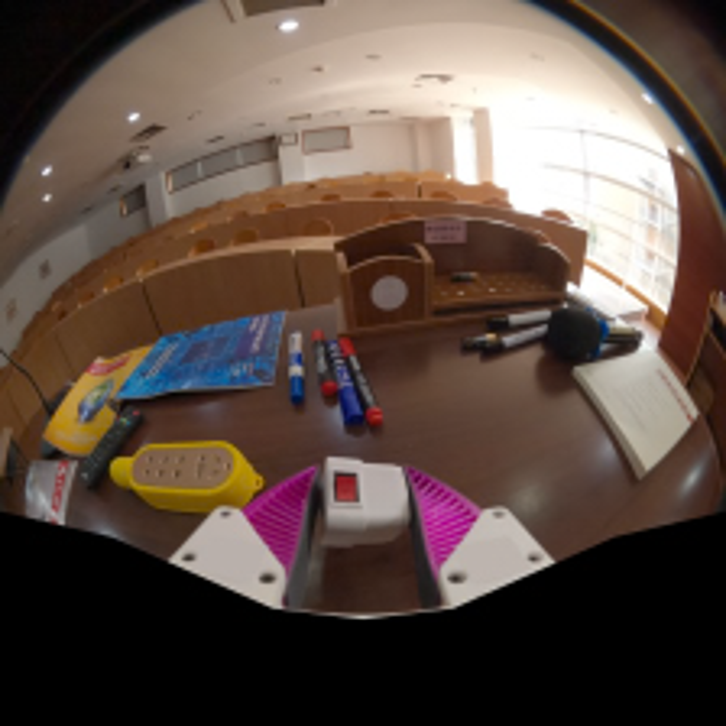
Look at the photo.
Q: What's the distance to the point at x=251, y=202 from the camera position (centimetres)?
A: 363.2
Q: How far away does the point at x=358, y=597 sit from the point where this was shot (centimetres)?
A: 14.2
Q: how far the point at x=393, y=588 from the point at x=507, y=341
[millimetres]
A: 314
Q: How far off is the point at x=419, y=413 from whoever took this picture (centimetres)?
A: 27.8
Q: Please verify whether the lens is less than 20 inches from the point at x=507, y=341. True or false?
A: true
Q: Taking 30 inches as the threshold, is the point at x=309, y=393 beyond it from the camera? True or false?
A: false
